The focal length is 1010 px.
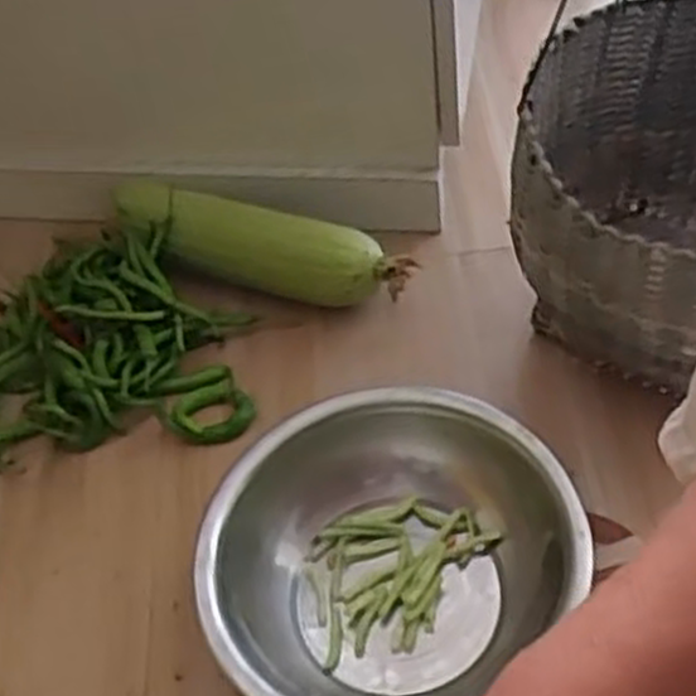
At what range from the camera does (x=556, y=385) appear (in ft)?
2.955

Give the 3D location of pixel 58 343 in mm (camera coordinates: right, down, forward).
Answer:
(-263, -4, 928)

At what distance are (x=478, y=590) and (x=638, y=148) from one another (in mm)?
472

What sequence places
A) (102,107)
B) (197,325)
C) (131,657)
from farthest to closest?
(102,107) → (197,325) → (131,657)

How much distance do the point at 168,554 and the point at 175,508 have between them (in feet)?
0.129

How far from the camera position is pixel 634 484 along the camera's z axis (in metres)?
0.803

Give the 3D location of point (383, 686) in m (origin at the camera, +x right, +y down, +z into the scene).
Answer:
(0.027, 0.248, 0.746)

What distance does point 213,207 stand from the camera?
3.298 feet

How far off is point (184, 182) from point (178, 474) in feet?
1.044

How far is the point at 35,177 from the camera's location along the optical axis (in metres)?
1.093

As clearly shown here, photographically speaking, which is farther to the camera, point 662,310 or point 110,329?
point 110,329

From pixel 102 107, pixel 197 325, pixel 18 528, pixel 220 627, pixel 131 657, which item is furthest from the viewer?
pixel 102 107

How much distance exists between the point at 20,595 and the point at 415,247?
0.492 m

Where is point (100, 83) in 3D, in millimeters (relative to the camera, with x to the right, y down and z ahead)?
(-256, -274, 1044)

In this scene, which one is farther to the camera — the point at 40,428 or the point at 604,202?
the point at 604,202

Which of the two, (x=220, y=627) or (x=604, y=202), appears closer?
(x=220, y=627)

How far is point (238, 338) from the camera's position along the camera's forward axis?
0.963 m

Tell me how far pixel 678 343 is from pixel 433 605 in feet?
0.895

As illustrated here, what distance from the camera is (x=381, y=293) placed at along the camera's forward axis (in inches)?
37.49

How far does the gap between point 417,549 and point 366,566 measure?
0.147ft

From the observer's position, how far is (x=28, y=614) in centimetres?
80.9

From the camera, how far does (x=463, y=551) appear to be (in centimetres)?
80.1

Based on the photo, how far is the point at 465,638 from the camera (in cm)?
76.3
